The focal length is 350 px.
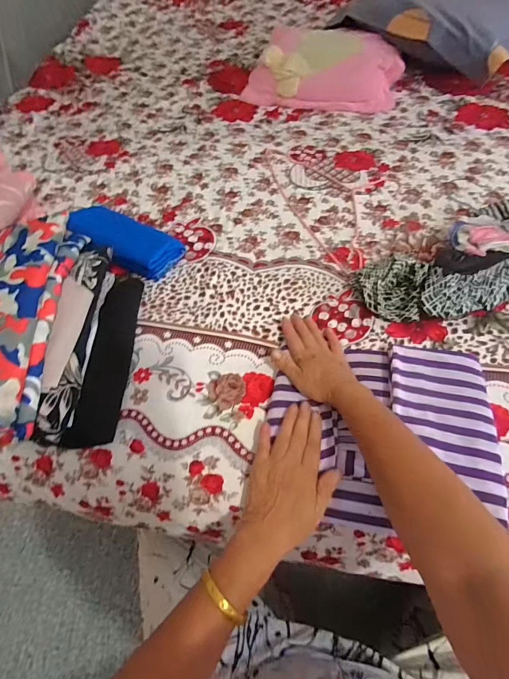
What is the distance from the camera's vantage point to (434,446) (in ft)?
1.279

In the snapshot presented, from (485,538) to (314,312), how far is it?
0.354 meters

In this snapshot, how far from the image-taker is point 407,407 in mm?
416

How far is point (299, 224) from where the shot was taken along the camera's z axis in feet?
2.065

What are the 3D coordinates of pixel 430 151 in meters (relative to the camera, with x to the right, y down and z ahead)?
(0.362, -0.386, 0.713)

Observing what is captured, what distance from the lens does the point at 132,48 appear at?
1055 millimetres

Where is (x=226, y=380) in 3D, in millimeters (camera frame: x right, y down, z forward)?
(-38, 57, 476)

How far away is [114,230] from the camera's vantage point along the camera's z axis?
607mm

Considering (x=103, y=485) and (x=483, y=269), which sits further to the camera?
(x=483, y=269)

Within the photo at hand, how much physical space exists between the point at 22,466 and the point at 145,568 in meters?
0.221

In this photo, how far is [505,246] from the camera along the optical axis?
1.705 ft

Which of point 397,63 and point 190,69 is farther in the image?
point 190,69

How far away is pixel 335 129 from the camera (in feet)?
2.560

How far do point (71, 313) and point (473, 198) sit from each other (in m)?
0.696

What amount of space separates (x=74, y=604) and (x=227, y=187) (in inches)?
37.42

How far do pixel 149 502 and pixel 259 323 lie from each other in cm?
28.2

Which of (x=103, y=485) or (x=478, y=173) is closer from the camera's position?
(x=103, y=485)

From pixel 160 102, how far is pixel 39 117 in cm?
30.9

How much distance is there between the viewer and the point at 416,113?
78.5cm

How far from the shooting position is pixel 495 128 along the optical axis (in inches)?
29.13

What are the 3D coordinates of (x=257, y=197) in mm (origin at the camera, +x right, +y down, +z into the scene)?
(5, -276, 674)

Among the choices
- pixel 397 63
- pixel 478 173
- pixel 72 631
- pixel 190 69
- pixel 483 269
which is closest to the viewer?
pixel 483 269

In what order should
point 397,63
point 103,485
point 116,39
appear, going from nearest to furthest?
point 103,485 < point 397,63 < point 116,39
